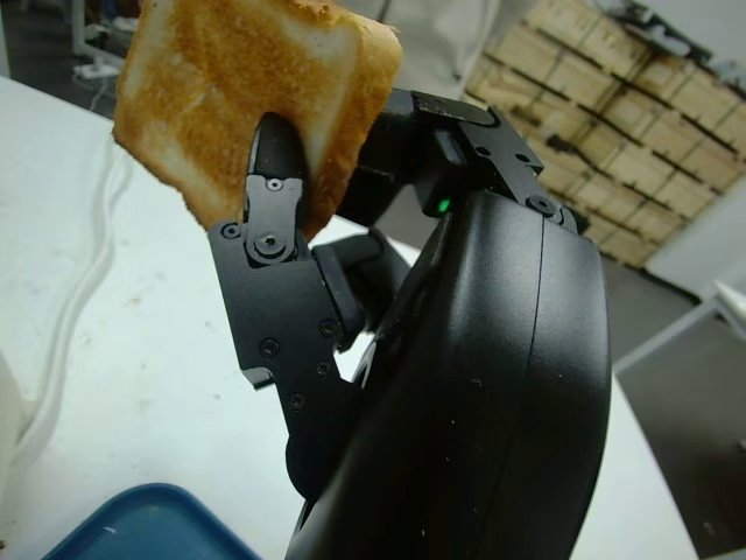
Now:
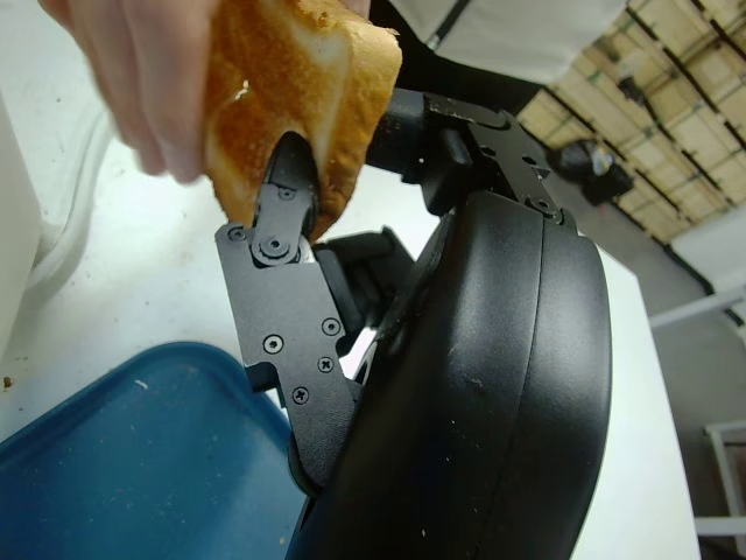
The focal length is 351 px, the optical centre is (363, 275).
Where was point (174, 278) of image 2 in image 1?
[135, 426]
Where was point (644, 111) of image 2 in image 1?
[576, 159]
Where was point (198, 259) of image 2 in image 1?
[156, 404]
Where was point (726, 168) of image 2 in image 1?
[669, 189]
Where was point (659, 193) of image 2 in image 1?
[616, 224]
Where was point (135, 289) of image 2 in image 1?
[102, 444]
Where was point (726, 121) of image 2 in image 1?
[653, 151]
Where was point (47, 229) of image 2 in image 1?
[26, 406]
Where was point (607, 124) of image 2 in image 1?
[547, 176]
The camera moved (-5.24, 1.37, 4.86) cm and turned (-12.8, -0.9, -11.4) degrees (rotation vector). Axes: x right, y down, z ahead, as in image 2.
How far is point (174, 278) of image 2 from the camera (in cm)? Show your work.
Match in image 1: (135, 426)
Lens distortion: small
Corrected for the turn = (135, 426) rotated by (12.8, 0.9, 11.4) degrees = (138, 296)
Shift in x = 138 − 174 = -36 px
Pixels from centre = 138 − 363 = -225 px
Depth = (focal length × move right − pixels from centre × move ahead) / shift = (351 × (-5.24) − (-225) × 4.86) / (-36) = (-1839.24 − (-1093.5)) / (-36) = -745.74 / (-36) = 20.7 cm
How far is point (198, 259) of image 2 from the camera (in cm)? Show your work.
Match in image 1: (156, 404)
Lens distortion: small
Corrected for the turn = (156, 404) rotated by (12.8, 0.9, 11.4) degrees = (159, 280)
Shift in x = 159 − 198 = -39 px
Pixels from centre = 159 − 363 = -204 px
Depth = (focal length × move right − pixels from centre × move ahead) / shift = (351 × (-5.24) − (-204) × 4.86) / (-39) = (-1839.24 − (-991.44)) / (-39) = -847.8 / (-39) = 21.7 cm
